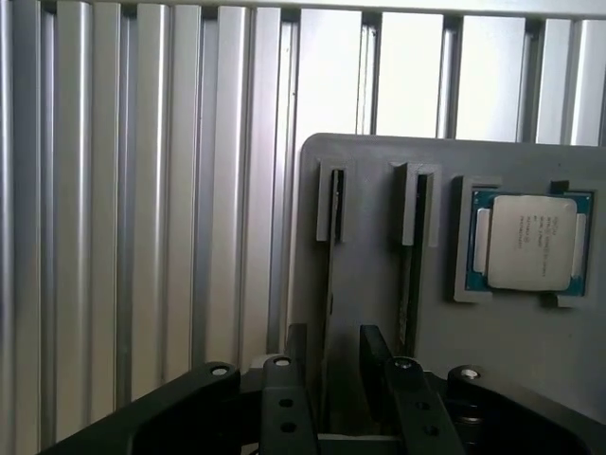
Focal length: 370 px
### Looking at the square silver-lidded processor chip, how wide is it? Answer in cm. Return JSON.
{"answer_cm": 3.8}

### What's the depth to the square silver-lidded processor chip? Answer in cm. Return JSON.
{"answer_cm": 16.6}

